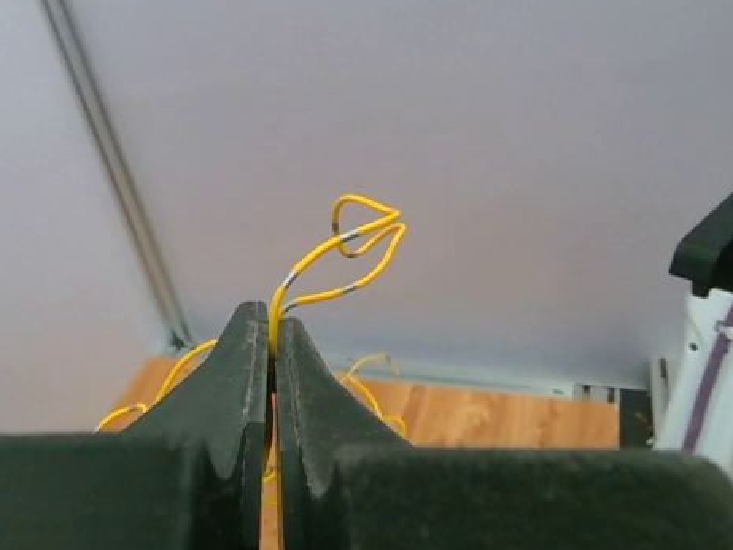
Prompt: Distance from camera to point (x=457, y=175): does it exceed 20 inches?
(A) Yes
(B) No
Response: A

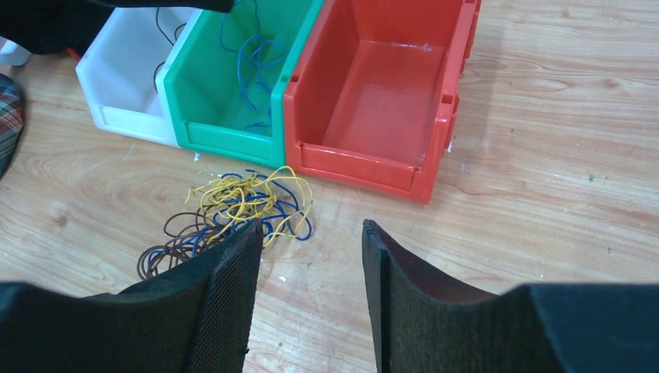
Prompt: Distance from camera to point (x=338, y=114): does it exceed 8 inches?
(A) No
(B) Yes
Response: B

